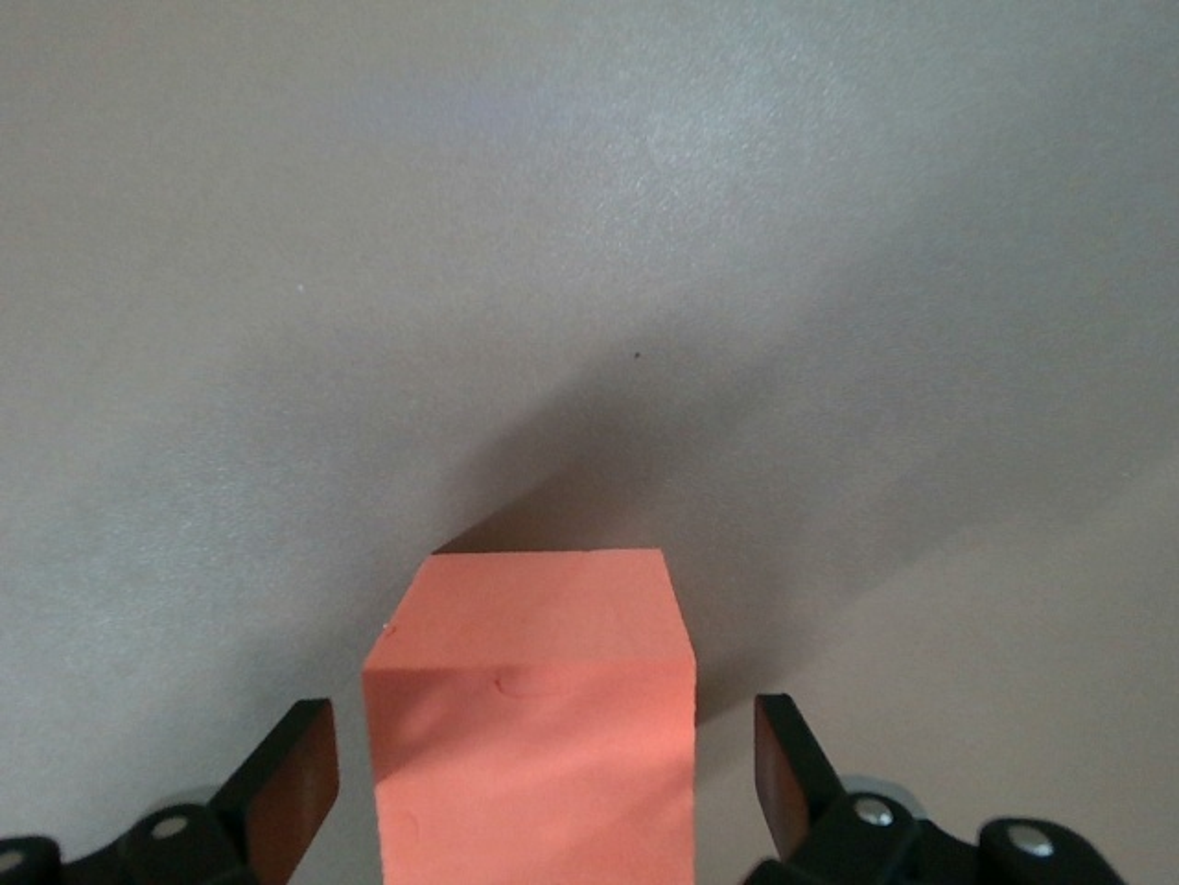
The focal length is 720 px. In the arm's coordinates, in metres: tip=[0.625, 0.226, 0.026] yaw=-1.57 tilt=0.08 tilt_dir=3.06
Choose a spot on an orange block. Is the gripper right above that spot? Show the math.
Orange block: at (529, 677)
Spot straight below the gripper: (547, 705)
Offset right in the picture: about 0.000 m
Offset up in the picture: about 0.027 m
Picture right, in the arm's axes = (cos(yaw), sin(yaw)) = (cos(-1.57), sin(-1.57)) = (0.001, -1.000)
Picture up, in the arm's axes = (-sin(yaw), cos(yaw)) = (1.000, 0.001)
Move = offset right * picture right + offset up * picture up = 0.000 * (0.001, -1.000) + 0.027 * (1.000, 0.001) = (0.027, 0.000) m
Goal = tip + move = (0.625, 0.226) + (0.027, 0.000) = (0.652, 0.226) m
Distance to move = sqrt(0.027^2 + 0.000^2) = 0.027 m
Lined up (within 0.02 m)? 0.027 >= 0.02, so no
